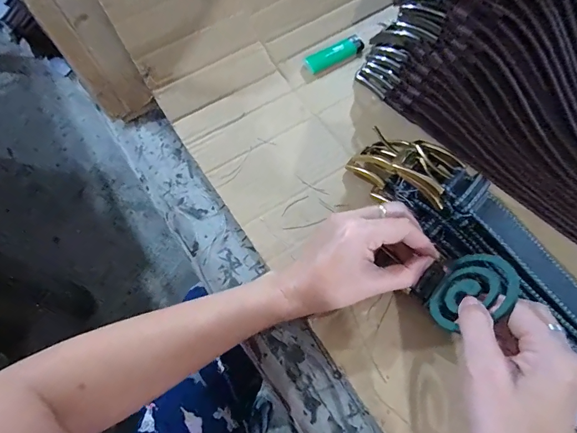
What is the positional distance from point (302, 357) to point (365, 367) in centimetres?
5.4

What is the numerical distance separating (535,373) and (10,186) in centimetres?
185.5

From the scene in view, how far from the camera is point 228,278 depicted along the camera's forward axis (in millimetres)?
350

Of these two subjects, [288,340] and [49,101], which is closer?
[288,340]

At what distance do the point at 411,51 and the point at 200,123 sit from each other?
0.245m

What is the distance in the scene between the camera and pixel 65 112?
4.925ft

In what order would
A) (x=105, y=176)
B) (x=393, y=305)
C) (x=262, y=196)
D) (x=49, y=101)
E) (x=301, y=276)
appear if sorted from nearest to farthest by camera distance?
1. (x=301, y=276)
2. (x=393, y=305)
3. (x=262, y=196)
4. (x=105, y=176)
5. (x=49, y=101)

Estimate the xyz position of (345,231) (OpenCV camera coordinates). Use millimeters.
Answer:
(44, 12, 279)

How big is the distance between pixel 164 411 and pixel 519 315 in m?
0.381

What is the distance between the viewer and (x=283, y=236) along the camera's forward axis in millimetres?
362

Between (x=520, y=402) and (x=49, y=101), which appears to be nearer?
(x=520, y=402)

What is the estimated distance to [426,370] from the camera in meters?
0.308

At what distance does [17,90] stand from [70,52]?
5.177 feet

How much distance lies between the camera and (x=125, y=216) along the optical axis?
1.302 m

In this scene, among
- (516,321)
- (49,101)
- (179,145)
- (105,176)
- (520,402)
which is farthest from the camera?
(49,101)

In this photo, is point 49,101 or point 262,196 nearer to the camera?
point 262,196

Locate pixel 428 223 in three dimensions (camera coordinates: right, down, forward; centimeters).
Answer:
(13.2, 0.7, 34.2)

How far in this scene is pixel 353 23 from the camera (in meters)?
0.489

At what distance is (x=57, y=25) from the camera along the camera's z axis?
1.279 feet

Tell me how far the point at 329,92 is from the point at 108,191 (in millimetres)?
1160

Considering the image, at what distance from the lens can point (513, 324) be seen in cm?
24.6

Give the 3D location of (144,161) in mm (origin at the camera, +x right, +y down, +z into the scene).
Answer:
(-166, -64, 419)

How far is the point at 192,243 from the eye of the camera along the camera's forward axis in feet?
1.213
